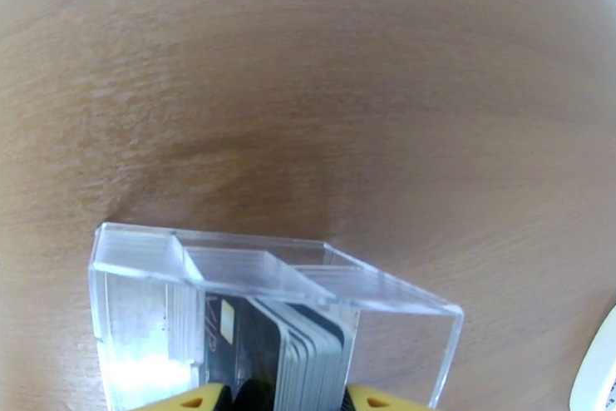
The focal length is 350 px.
Question: Looking at this frame, how far are the fingertips from the credit cards at (303, 354) in mm? Digits only.
Answer: 26

